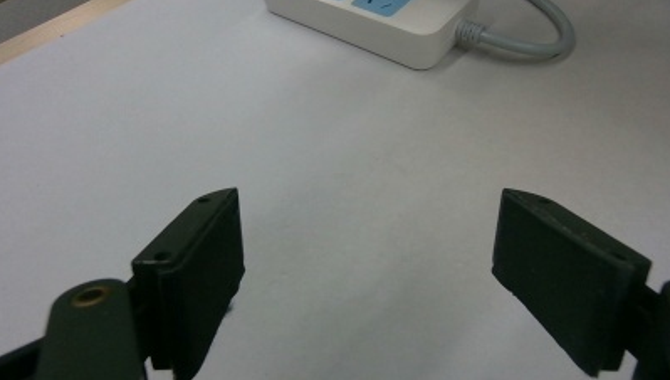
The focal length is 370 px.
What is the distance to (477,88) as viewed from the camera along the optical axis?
9.05 inches

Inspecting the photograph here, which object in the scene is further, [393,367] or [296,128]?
[296,128]

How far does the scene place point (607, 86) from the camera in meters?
0.216

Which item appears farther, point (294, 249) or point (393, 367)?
point (294, 249)

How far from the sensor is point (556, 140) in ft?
0.656

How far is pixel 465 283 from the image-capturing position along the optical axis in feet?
0.542

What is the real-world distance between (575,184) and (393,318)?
0.116m

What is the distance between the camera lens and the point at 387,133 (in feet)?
0.720

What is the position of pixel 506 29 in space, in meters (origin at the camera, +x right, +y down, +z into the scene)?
(0.123, -0.115, 0.257)

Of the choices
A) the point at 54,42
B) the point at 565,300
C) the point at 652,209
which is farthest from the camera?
the point at 54,42

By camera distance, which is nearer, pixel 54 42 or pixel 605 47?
pixel 605 47

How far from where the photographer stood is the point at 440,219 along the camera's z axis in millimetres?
184

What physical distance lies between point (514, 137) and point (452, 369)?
0.130 meters

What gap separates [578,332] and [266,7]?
0.327 metres

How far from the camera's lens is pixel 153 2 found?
13.80 inches

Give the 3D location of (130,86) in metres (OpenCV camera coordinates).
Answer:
(-0.158, -0.080, 0.280)

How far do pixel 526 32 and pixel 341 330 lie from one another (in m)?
0.236

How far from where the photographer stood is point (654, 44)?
0.753 ft

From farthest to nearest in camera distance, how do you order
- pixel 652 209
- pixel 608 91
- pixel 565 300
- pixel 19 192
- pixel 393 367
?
pixel 19 192 > pixel 608 91 > pixel 652 209 > pixel 393 367 > pixel 565 300

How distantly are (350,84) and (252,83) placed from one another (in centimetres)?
7.1

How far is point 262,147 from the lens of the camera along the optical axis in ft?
0.745

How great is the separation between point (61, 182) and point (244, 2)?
0.690 ft

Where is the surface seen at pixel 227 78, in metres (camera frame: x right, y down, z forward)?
(-0.079, -0.083, 0.269)
